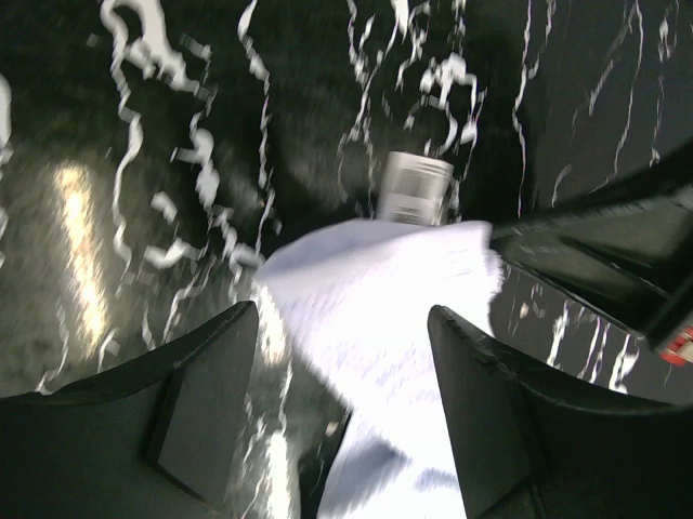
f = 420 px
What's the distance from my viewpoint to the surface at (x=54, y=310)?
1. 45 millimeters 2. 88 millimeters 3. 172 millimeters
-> 3.
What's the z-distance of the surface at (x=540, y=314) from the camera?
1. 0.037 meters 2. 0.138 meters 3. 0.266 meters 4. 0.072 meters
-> 3.
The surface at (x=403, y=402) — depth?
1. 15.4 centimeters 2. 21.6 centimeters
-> 2.
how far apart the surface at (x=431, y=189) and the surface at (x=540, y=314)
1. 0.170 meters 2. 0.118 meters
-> 2.
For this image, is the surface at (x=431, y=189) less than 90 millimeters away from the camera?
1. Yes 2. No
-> 2.
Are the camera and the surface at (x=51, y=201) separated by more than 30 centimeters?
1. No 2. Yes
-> 1.
